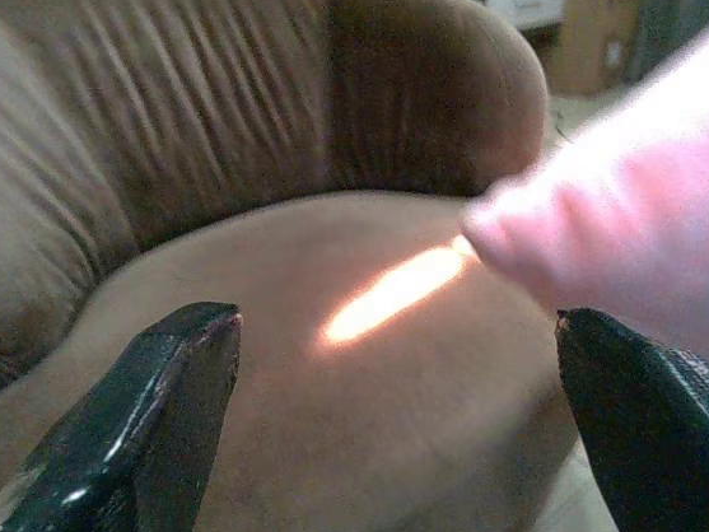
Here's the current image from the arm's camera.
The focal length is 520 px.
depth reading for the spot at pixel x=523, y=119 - 0.714m.
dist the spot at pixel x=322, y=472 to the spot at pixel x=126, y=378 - 0.331m.
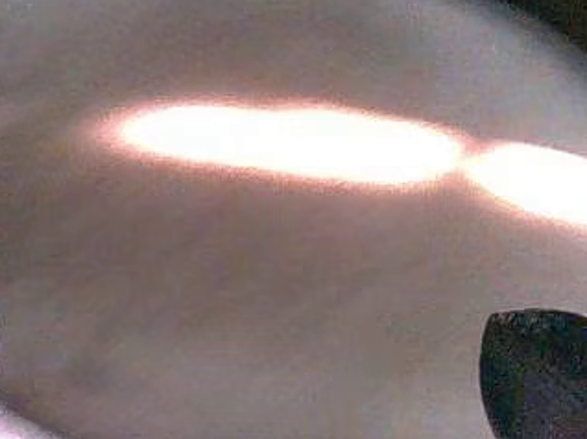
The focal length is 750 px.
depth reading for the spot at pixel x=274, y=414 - 0.356m.
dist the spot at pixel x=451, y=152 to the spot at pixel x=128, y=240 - 0.198m.
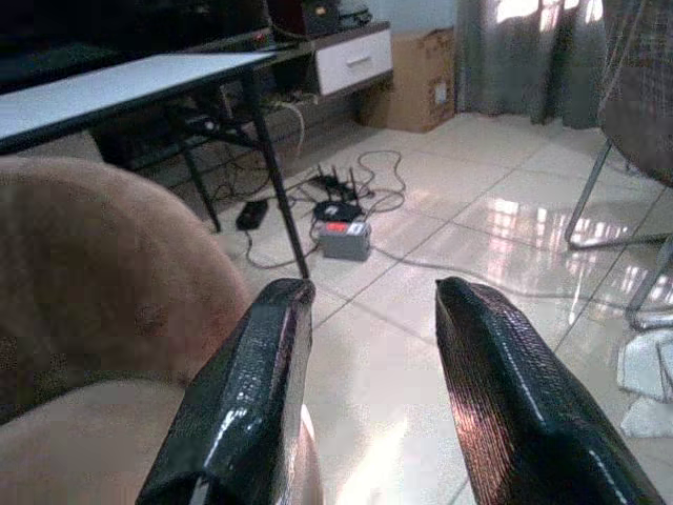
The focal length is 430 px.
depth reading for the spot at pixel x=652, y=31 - 0.778m.
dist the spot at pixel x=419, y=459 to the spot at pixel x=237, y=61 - 0.971m.
